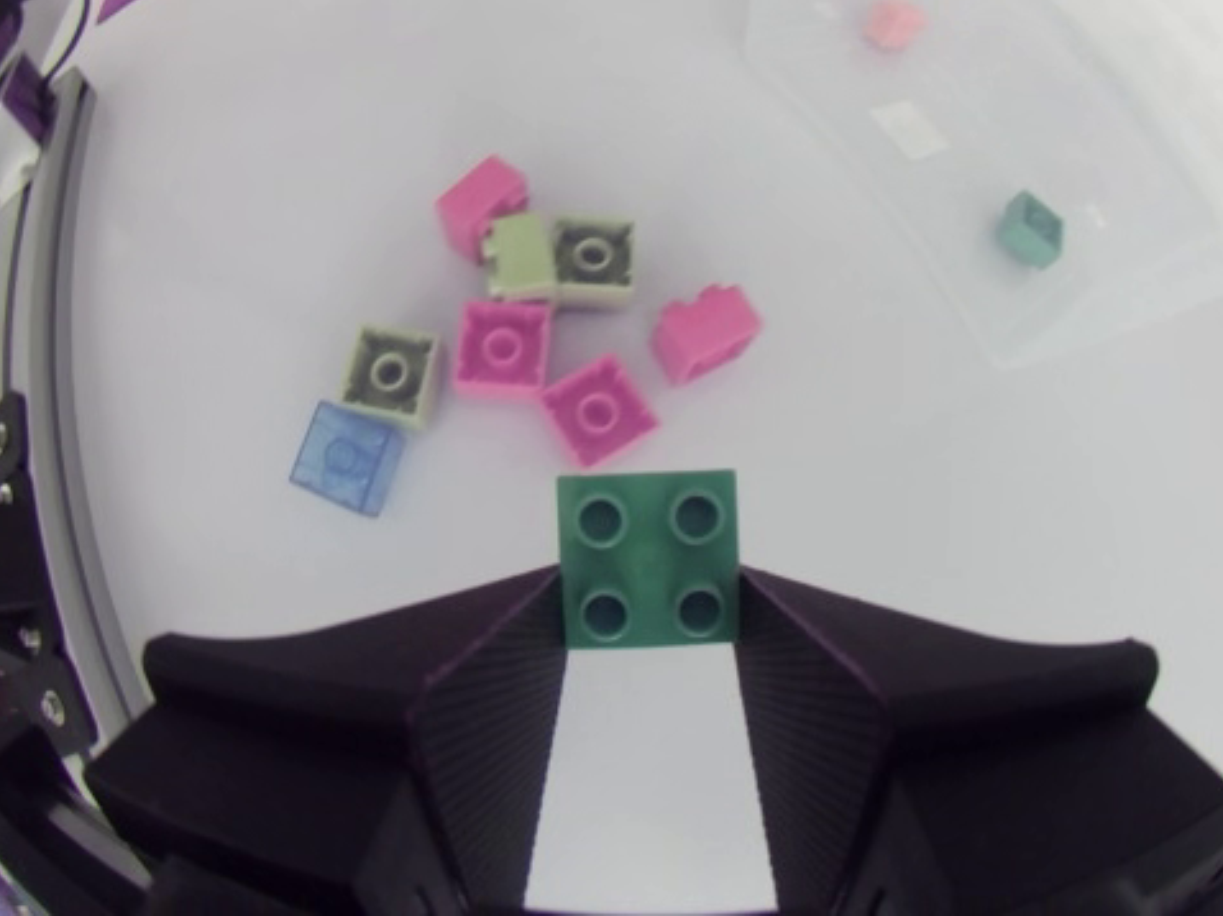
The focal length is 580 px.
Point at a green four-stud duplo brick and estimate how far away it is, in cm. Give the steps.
Location: (648, 564)
Opposite edges: (560, 563), (739, 556)
Span in pixels = √((739 - 560)² + (563 - 556)²) = 179 px
True span ≈ 3.0 cm
Distance = focal length × true span / span in pixels = 580 × 3.0 / 179 = 9.7 cm
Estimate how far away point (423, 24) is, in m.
0.26
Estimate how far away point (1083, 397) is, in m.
0.26
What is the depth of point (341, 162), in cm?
22.8
